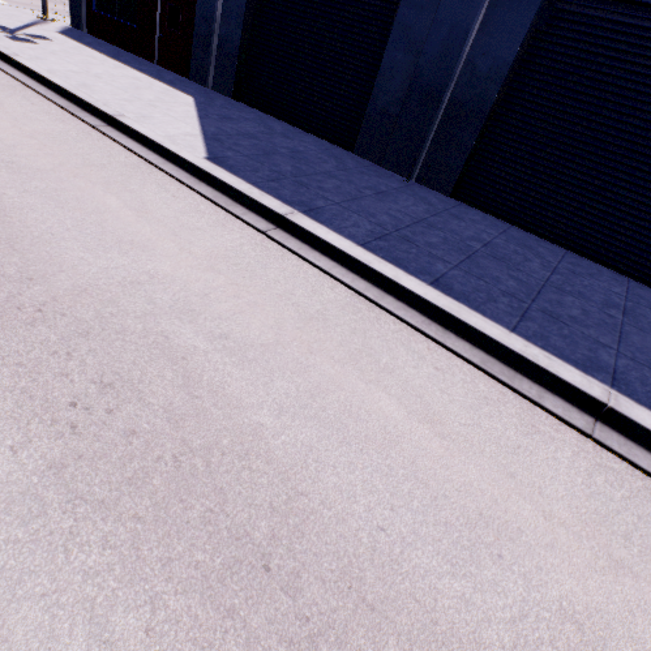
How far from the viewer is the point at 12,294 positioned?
399 centimetres

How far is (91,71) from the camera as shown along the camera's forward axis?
11050 millimetres

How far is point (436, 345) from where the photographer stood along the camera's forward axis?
552 centimetres

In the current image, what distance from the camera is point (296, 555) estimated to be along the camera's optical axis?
2967 mm

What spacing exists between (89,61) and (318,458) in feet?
47.2

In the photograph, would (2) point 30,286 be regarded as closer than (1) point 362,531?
No

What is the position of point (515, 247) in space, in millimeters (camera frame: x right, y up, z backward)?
(3826, 1625, -8705)

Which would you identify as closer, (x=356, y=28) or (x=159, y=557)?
(x=159, y=557)

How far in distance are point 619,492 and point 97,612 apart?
15.1 ft

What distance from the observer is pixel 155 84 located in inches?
466

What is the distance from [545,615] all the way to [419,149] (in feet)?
31.5

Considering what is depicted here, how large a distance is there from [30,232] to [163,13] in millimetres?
13411

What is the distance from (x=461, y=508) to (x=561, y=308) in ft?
14.7

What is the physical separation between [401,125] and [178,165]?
226 inches

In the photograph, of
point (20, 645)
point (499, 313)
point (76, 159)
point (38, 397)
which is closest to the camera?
point (20, 645)

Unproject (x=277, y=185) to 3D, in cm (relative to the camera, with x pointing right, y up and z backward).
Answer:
(-94, 269, -776)

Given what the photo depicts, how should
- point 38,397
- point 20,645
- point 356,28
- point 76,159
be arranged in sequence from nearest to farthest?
point 20,645, point 38,397, point 76,159, point 356,28

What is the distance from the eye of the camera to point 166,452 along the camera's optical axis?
10.6 ft

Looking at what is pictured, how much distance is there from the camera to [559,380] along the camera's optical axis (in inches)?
207

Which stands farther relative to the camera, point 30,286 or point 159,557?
point 30,286

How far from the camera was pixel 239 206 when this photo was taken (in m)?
7.00

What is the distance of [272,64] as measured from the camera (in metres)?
12.3

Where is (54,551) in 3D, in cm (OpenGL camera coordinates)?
(-166, -136, -251)
